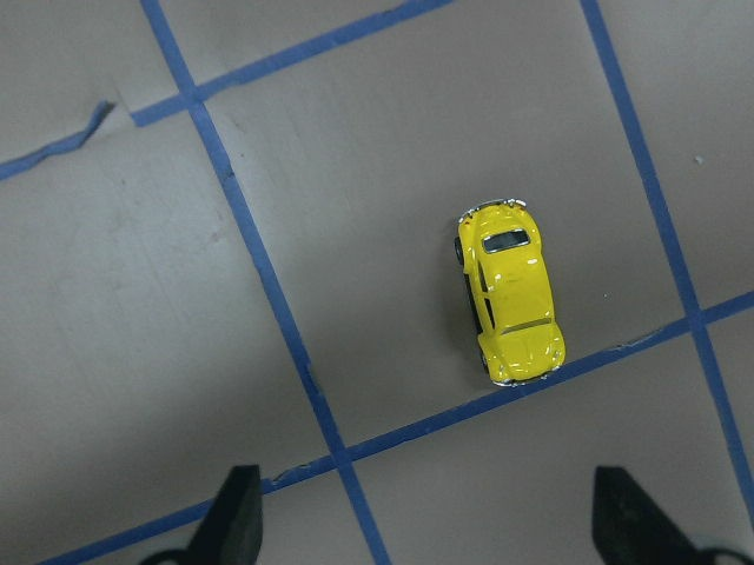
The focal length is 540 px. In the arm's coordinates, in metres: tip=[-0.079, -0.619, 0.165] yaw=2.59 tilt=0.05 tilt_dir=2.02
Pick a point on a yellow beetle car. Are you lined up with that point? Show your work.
Yellow beetle car: at (498, 241)
Spot straight below the gripper: (389, 343)
Error right in the picture ≈ 0.057 m
Error up in the picture ≈ 0.061 m
Picture right, in the arm's axes = (cos(yaw), sin(yaw)) = (cos(2.59), sin(2.59)) = (-0.852, 0.524)
Picture up, in the arm's axes = (-sin(yaw), cos(yaw)) = (-0.524, -0.852)
Move = error right * picture right + error up * picture up = 0.057 * (-0.852, 0.524) + 0.061 * (-0.524, -0.852) = (-0.081, -0.022) m
New position = tip + move = (-0.079, -0.619) + (-0.081, -0.022) = (-0.160, -0.641) m
Distance to move = sqrt((-0.081)^2 + (-0.022)^2) = 0.084 m
Lined up (within 0.02 m)? 0.084 >= 0.02, so no
